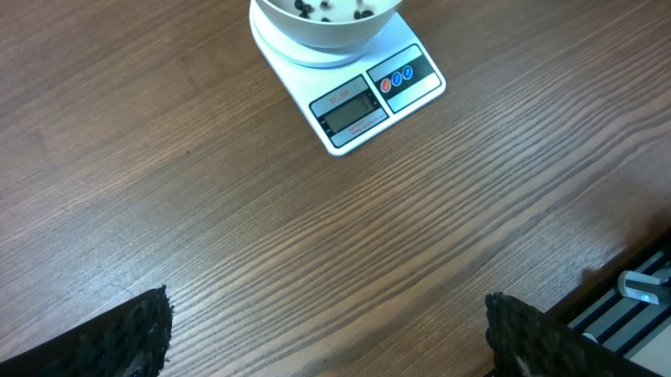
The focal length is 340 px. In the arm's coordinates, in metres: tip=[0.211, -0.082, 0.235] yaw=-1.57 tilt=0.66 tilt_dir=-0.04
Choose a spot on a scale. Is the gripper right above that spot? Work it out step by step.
Scale: pixel (360, 85)
Where the gripper would land: (325, 273)
Offset right in the picture: about 0.031 m
Offset up in the picture: about 0.192 m
Picture right, in the arm's axes = (cos(yaw), sin(yaw)) = (cos(-1.57), sin(-1.57)) = (0.001, -1.000)
Picture up, in the arm's axes = (-sin(yaw), cos(yaw)) = (1.000, 0.001)
Move = offset right * picture right + offset up * picture up = 0.031 * (0.001, -1.000) + 0.192 * (1.000, 0.001) = (0.192, -0.031) m
Target = tip + move = (0.211, -0.082) + (0.192, -0.031) = (0.403, -0.113) m
Length of the move = sqrt(0.192^2 + (-0.031)^2) = 0.194 m
Lined up (within 0.02 m)? 0.194 >= 0.02, so no
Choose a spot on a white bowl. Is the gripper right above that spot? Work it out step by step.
White bowl: pixel (341, 32)
Where the gripper would land: (325, 273)
Offset right in the picture: about 0.008 m
Offset up in the picture: about 0.204 m
Picture right, in the arm's axes = (cos(yaw), sin(yaw)) = (cos(-1.57), sin(-1.57)) = (0.001, -1.000)
Picture up, in the arm's axes = (-sin(yaw), cos(yaw)) = (1.000, 0.001)
Move = offset right * picture right + offset up * picture up = 0.008 * (0.001, -1.000) + 0.204 * (1.000, 0.001) = (0.204, -0.008) m
Target = tip + move = (0.211, -0.082) + (0.204, -0.008) = (0.415, -0.090) m
Length of the move = sqrt(0.204^2 + (-0.008)^2) = 0.204 m
Lined up (within 0.02 m)? 0.204 >= 0.02, so no
